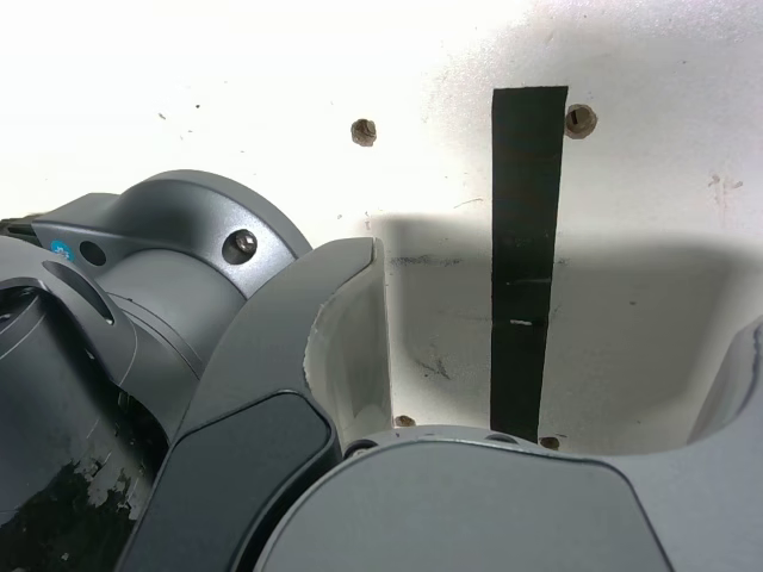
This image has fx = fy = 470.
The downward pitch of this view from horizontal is 53 deg.
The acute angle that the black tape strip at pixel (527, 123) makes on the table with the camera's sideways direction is 83 deg.
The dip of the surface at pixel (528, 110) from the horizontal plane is 1 deg.
